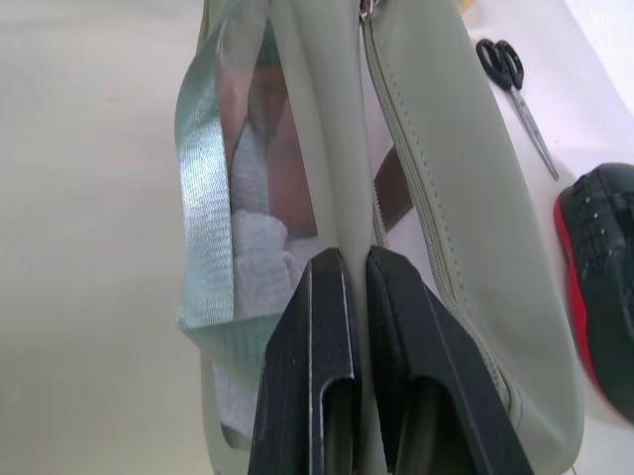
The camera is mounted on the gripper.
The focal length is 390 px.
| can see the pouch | true |
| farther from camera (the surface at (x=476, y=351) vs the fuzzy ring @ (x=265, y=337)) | no fuzzy ring visible |
